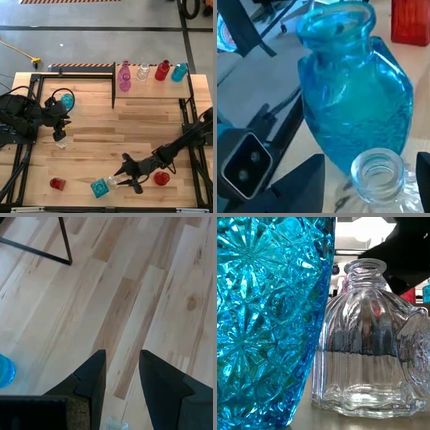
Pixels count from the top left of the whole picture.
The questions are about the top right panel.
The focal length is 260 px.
- Distance, the teal vase seen at [353, 95] to the spot at pixel [318, 18] (mm)? Tell me briefly.
- That's roughly 49 millimeters.
- please estimate depth for the teal vase seen at [353, 95]
(Unit: mm) Tell me briefly.
- Depth: 151 millimeters.
- The spot at pixel [320, 56] vs the spot at pixel [223, 6]: is the first one nearer the camera?
- yep
- Depth reading at the spot at pixel [291, 0] (mm)? Tell me briefly.
- Somewhere near 593 millimeters.
- Where along the depth axis is the spot at pixel [318, 18], counting from the camera (mm)? Tell me briefly.
- 154 millimeters.
- Estimate how far from the lens the spot at pixel [269, 62] is. (Unit: mm) Tell me briefly.
- 2141 millimeters or so.
- What's the depth to the spot at pixel [228, 11] (mm)? Tell me briefly.
- 2114 millimeters from the camera.
